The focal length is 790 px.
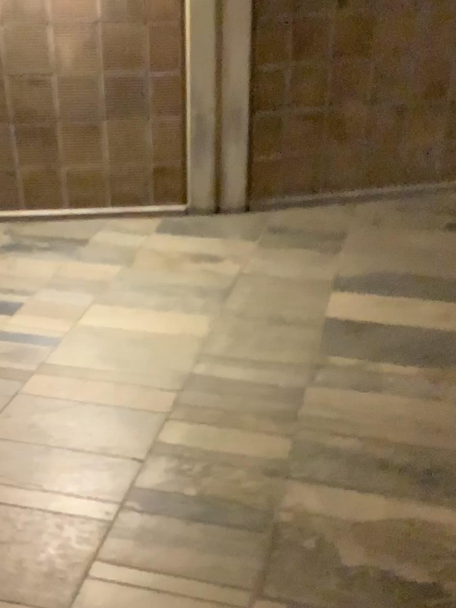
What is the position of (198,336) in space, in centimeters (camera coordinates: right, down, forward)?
(-13, 14, 335)

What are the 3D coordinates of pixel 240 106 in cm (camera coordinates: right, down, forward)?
(7, -112, 452)

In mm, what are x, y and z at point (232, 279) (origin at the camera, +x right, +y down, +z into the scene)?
(21, -118, 3892)

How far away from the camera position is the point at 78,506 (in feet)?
7.73

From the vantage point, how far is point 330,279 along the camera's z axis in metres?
3.90

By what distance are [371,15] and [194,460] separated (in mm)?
3016

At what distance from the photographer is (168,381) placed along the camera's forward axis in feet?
9.89

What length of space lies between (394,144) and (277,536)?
323 centimetres

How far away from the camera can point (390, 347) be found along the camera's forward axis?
3272 mm

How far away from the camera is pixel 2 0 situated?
4121 mm

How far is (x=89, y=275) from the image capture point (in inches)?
154

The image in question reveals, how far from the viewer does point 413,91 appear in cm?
478

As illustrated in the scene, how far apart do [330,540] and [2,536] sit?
0.94m

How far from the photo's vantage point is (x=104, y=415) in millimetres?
2798

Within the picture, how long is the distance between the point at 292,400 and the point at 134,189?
2.18m

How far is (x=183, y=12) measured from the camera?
4246 millimetres

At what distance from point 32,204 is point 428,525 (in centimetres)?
313
